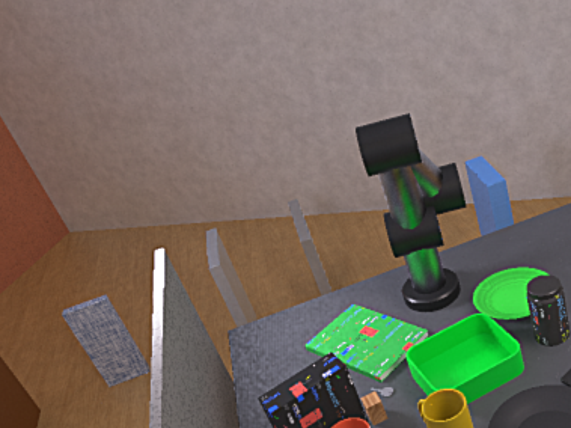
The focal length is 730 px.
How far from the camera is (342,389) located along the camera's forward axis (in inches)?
51.96

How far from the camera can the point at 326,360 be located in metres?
1.337

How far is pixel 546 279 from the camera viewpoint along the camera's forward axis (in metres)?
1.420

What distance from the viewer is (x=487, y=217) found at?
281.0 centimetres

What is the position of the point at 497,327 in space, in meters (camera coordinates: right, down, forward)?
(0.442, 0.237, 1.476)

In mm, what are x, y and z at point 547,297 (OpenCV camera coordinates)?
(516, 163, 1383)

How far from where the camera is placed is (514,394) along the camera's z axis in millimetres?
1369

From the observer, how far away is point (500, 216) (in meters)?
2.708

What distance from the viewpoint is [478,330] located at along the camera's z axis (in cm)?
155.2

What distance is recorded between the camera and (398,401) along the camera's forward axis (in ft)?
4.820

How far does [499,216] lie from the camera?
2707 millimetres

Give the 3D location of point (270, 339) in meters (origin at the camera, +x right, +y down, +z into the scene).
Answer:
(-0.036, 0.310, 1.817)
